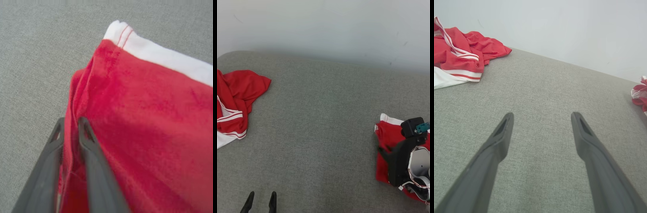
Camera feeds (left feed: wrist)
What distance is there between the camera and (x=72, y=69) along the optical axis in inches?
6.86

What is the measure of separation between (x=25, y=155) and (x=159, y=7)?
255 millimetres

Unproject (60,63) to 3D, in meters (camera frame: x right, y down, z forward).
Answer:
(-0.057, -0.054, 0.178)

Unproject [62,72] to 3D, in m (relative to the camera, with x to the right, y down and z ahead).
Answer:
(-0.054, -0.042, 0.173)

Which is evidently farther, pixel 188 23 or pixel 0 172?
pixel 188 23

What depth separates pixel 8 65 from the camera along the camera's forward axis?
0.182 metres

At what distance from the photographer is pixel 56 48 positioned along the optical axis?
188 mm

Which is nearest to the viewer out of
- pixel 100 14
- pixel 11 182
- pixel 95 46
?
pixel 11 182

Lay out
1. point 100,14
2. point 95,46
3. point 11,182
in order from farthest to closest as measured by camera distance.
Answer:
point 100,14 → point 95,46 → point 11,182

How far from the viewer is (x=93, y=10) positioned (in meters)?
0.215

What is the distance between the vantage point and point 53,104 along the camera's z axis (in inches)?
6.28

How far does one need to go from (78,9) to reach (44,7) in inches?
2.33

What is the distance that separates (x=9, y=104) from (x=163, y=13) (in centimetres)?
23.1

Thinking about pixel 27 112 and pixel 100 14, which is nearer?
pixel 27 112

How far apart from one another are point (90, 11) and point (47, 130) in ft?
0.587

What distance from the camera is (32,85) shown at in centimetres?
16.9

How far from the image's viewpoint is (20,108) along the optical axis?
16.0cm

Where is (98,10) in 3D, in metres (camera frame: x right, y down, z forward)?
(-0.012, -0.137, 0.215)

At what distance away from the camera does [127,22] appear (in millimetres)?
203

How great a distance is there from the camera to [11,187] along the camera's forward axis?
136mm

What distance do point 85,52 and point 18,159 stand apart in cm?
15.1

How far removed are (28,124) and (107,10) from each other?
188 mm

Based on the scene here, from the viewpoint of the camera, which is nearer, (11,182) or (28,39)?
(11,182)
